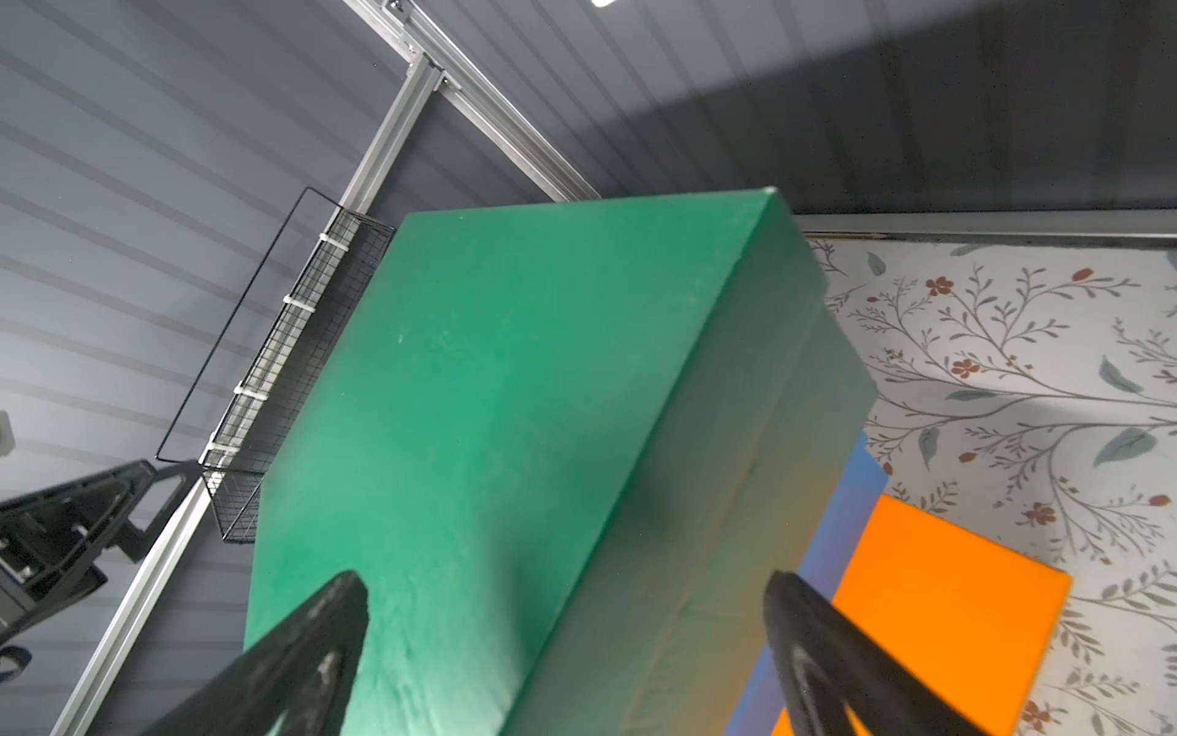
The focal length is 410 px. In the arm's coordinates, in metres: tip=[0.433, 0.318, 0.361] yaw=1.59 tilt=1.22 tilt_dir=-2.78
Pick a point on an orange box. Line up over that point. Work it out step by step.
Orange box: at (958, 604)
Where the gripper would land: (573, 597)
Offset right in the image ≈ 0.056 m
Offset up in the image ≈ 0.017 m
Image right, in the arm's axes = (cos(yaw), sin(yaw)) = (cos(1.59), sin(1.59)) = (-0.019, 1.000)
Image up, in the arm's axes = (-sin(yaw), cos(yaw)) = (-1.000, -0.019)
Move = offset right * image right + offset up * image up = 0.056 * (-0.019, 1.000) + 0.017 * (-1.000, -0.019) = (-0.018, 0.056) m
Goal = tip + move = (0.433, 0.318) + (-0.018, 0.056) = (0.415, 0.374) m
Length of the move = sqrt((-0.018)^2 + 0.056^2) = 0.059 m
Lined up already (within 0.02 m)? 0.059 >= 0.02, so no
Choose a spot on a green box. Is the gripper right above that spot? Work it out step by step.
Green box: at (570, 443)
Where the gripper would land: (573, 597)
Offset right in the image ≈ 0.005 m
Offset up in the image ≈ 0.033 m
Image right, in the arm's axes = (cos(yaw), sin(yaw)) = (cos(1.59), sin(1.59)) = (-0.019, 1.000)
Image up, in the arm's axes = (-sin(yaw), cos(yaw)) = (-1.000, -0.019)
Move = offset right * image right + offset up * image up = 0.005 * (-0.019, 1.000) + 0.033 * (-1.000, -0.019) = (-0.033, 0.004) m
Goal = tip + move = (0.433, 0.318) + (-0.033, 0.004) = (0.400, 0.322) m
Length of the move = sqrt((-0.033)^2 + 0.004^2) = 0.033 m
Lined up (within 0.02 m)? 0.033 >= 0.02, so no
